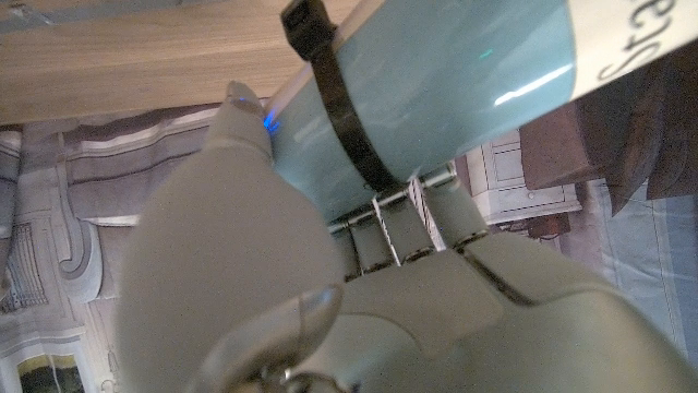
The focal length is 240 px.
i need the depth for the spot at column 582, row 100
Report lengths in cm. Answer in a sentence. Seen from the camera, the spot at column 582, row 100 lies at a depth of 47.8 cm.
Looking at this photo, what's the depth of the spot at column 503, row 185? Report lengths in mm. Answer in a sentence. Measured from the camera, the spot at column 503, row 185 is 484 mm away.
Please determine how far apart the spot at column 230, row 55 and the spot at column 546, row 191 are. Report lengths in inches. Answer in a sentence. As the crow flies, the spot at column 230, row 55 to the spot at column 546, row 191 is 23.9 in.
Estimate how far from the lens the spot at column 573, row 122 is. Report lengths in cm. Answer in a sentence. The distance from the camera to the spot at column 573, row 122 is 47.8 cm.
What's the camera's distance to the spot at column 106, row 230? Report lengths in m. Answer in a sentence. From where the picture was taken, the spot at column 106, row 230 is about 0.568 m away.
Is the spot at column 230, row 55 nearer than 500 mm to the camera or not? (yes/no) Yes.
